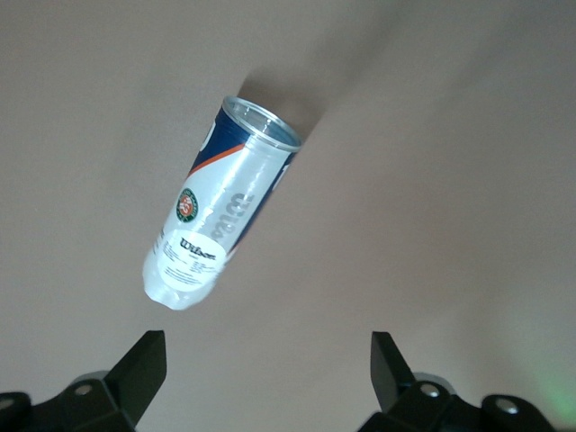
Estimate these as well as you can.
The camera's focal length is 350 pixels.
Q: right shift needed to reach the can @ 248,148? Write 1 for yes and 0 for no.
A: 0
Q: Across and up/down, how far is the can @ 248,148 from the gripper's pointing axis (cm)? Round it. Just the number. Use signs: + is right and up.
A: -2, 11
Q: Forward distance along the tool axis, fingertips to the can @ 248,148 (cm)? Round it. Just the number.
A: 11
